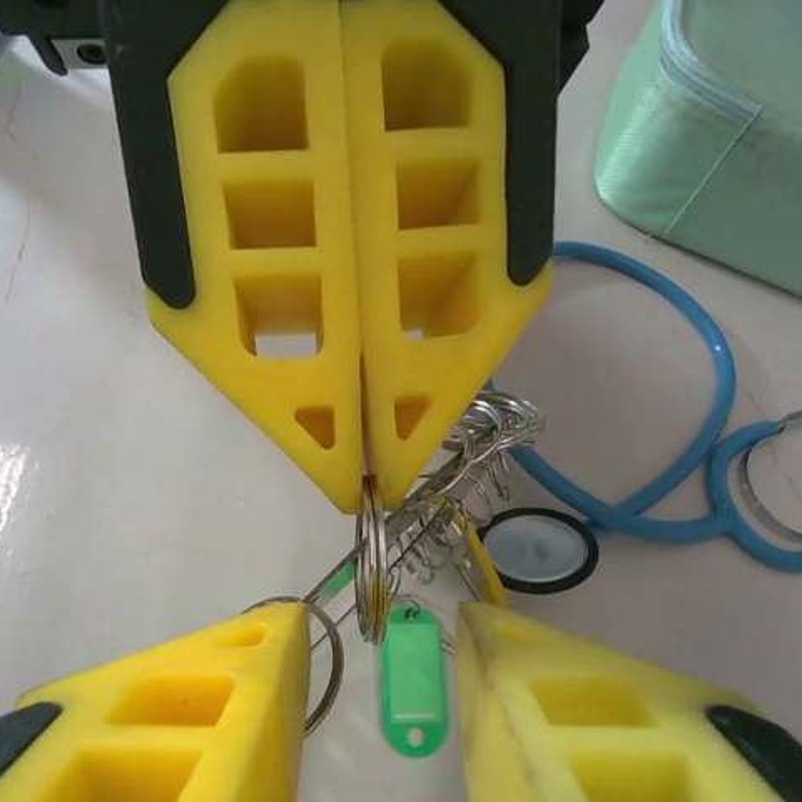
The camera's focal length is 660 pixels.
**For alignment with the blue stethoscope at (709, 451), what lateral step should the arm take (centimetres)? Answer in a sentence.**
The lateral move that lines the hand up with the blue stethoscope at (709, 451) is 15.0 centimetres right.

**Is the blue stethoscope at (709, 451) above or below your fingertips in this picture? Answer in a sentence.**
The blue stethoscope at (709, 451) appears above the fingertips in the picture.

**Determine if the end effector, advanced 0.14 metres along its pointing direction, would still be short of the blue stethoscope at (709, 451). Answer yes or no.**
Yes.

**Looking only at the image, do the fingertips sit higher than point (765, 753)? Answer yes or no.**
Yes.

